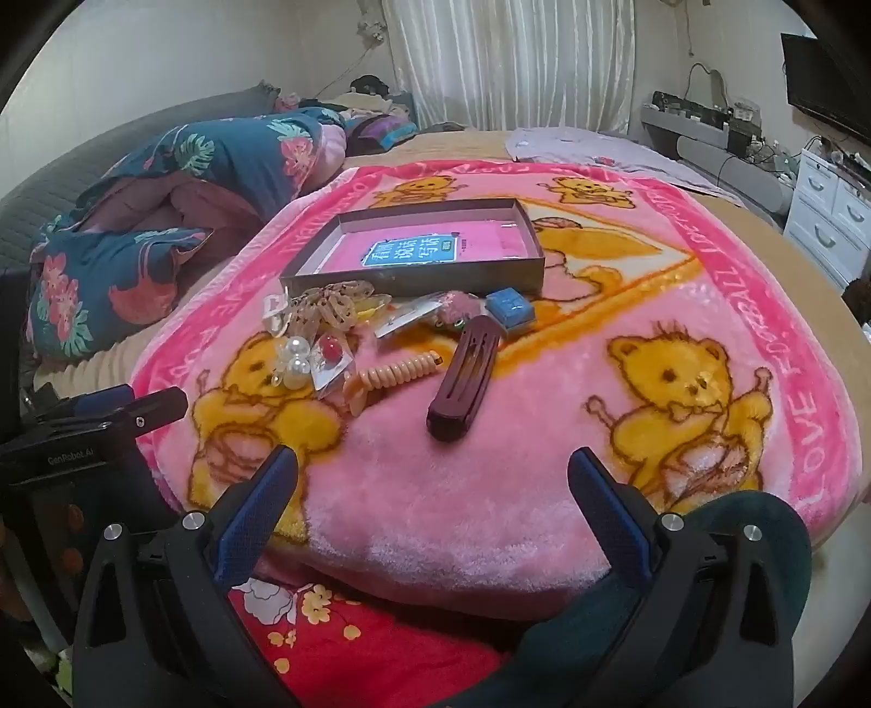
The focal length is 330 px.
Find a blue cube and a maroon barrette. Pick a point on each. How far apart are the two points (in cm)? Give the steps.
Blue cube: pixel (512, 311), depth ≈ 28.4 cm
Maroon barrette: pixel (455, 404), depth ≈ 22.7 cm
Difference in the image plane ≈ 9.0 cm
Depth difference = 28.4 - 22.7 = 5.7 cm
Distance = √(difference in the image plane² + depth difference²) = √(9.0² + 5.7²) = 10.7 cm
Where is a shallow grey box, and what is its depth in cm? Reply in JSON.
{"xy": [521, 274], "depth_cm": 33.2}
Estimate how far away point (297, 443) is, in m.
0.244
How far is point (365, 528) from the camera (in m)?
0.212
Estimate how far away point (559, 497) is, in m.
0.195
